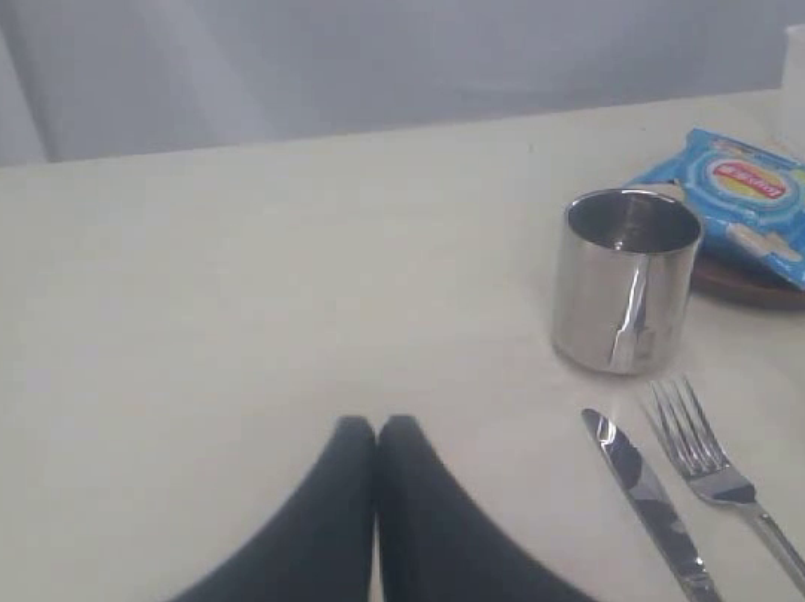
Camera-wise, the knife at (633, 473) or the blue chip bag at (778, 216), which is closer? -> knife
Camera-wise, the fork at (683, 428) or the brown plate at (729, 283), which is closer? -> fork
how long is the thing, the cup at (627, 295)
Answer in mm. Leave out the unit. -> 97
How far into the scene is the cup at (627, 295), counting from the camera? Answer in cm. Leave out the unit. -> 35.4
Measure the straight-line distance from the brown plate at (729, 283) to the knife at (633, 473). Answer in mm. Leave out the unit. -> 163
